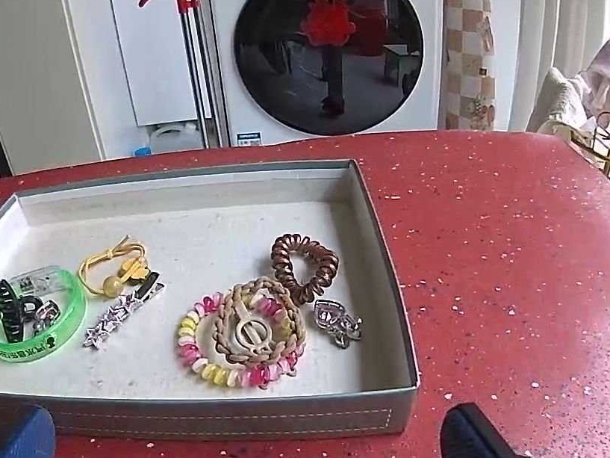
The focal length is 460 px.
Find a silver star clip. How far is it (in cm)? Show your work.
Position in the image: (117, 321)
Endpoints: (82, 346), (160, 277)
Size in the image = sqrt((160 - 82)^2 + (346 - 277)^2) = 104 px
Actual size: about 6.5 cm
Depth = focal length * actual size / size in the image = 460 * 6.5 / 104 = 28.8 cm
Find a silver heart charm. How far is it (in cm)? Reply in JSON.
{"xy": [336, 325], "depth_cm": 24.6}
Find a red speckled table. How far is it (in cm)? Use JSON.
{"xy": [556, 329], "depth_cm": 23.0}
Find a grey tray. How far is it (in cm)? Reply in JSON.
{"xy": [147, 418], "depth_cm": 19.7}
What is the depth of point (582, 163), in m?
0.377
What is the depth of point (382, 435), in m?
0.201
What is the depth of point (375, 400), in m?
0.180
